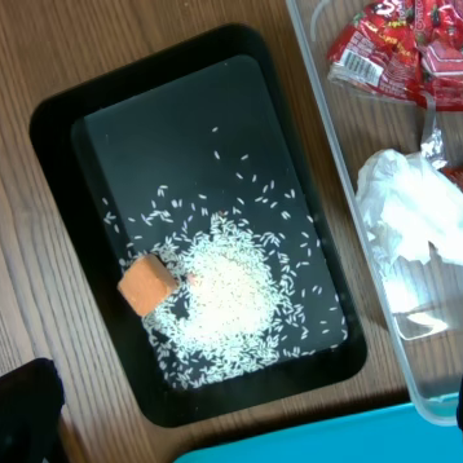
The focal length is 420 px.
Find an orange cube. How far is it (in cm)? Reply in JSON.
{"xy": [146, 281], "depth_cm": 33.2}
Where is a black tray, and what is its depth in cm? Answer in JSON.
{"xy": [67, 117], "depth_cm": 33.0}
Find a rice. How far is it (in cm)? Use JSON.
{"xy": [221, 291], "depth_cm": 35.0}
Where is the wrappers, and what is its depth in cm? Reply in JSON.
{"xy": [423, 52], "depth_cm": 28.4}
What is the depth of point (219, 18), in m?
0.321
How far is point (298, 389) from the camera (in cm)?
32.5
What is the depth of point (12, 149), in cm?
35.1
